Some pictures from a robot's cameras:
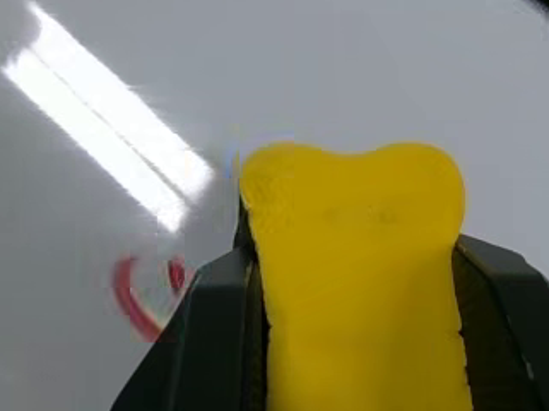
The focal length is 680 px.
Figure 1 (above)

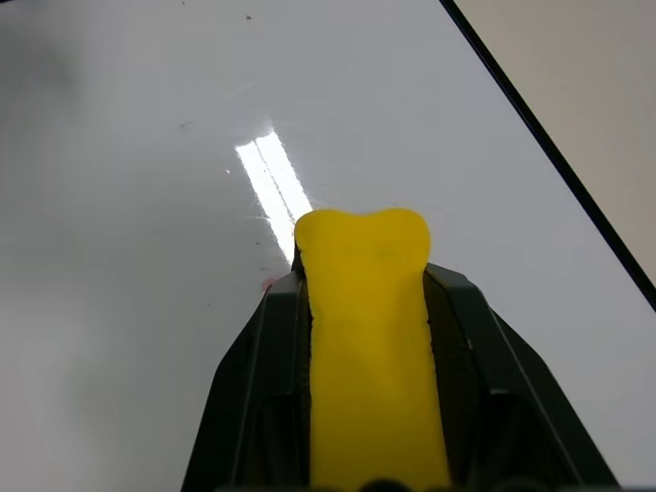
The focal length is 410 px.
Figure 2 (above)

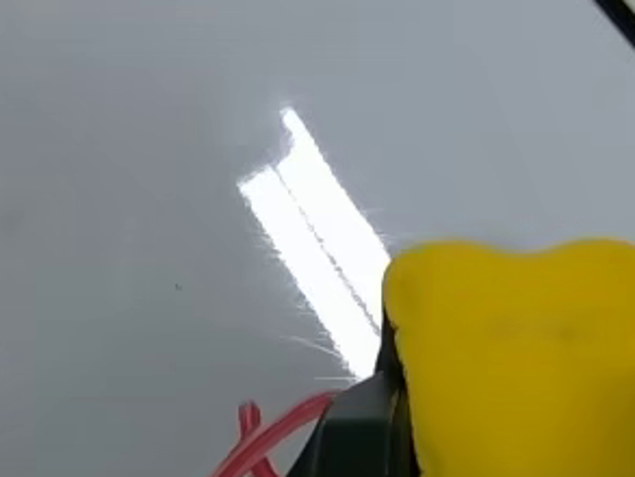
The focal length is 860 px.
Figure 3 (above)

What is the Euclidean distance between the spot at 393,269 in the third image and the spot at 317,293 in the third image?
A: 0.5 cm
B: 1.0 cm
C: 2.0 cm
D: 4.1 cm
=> D
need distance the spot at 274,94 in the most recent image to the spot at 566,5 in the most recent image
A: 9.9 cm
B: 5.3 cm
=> B
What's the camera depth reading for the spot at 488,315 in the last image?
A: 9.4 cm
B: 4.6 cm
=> A
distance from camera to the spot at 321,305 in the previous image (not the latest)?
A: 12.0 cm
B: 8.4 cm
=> B
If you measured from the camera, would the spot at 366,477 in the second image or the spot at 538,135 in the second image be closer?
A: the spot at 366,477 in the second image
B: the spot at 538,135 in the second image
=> A
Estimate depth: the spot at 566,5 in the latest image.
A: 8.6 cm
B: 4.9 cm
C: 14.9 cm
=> C
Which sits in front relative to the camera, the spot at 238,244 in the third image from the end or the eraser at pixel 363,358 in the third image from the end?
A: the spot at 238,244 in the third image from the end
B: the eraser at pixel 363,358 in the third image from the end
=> B
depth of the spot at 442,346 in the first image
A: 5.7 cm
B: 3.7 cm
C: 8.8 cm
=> C
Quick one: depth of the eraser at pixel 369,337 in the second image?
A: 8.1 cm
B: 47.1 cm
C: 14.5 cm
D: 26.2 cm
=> A
